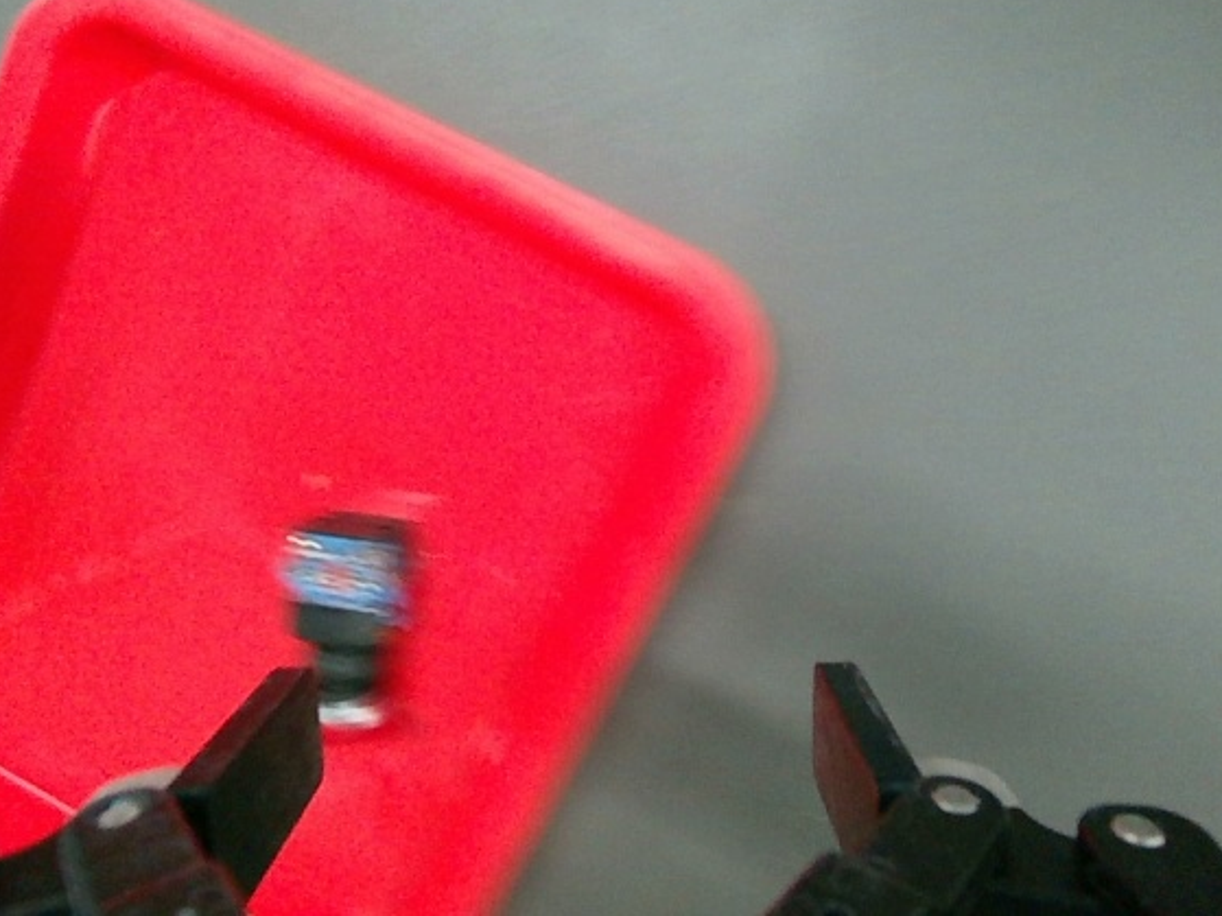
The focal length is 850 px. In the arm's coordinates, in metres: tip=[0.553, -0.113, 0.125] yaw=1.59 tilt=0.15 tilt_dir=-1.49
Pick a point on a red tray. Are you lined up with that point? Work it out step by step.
Red tray: pixel (239, 302)
Spot straight below the gripper: (643, 557)
Error right in the image ≈ -0.145 m
Error up in the image ≈ 0.086 m
Image right, in the arm's axes = (cos(yaw), sin(yaw)) = (cos(1.59), sin(1.59)) = (-0.019, 1.000)
Image up, in the arm's axes = (-sin(yaw), cos(yaw)) = (-1.000, -0.019)
Move = error right × image right + error up × image up = -0.145 × (-0.019, 1.000) + 0.086 × (-1.000, -0.019) = (-0.083, -0.147) m
Target = tip + move = (0.553, -0.113) + (-0.083, -0.147) = (0.470, -0.260) m
Length of the move = √((-0.083)² + (-0.147)²) = 0.169 m
Lined up (within 0.02 m)? 0.169 ≥ 0.02, so no
